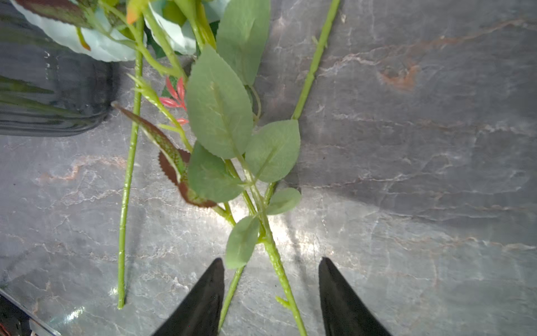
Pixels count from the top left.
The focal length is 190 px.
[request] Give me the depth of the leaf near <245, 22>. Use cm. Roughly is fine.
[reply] Depth: 12 centimetres.
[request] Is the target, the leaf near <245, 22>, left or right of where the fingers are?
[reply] Easy: left.
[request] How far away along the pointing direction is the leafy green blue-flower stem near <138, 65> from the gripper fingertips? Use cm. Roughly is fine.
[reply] The leafy green blue-flower stem near <138, 65> is 10 centimetres ahead.
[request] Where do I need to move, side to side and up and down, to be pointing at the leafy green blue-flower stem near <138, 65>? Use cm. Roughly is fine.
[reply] It needs 11 centimetres to the left and 9 centimetres up.
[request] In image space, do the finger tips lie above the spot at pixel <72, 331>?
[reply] Yes.
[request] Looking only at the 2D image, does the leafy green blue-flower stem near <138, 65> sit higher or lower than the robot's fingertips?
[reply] In the 2D image, the leafy green blue-flower stem near <138, 65> appears higher than the robot's fingertips.
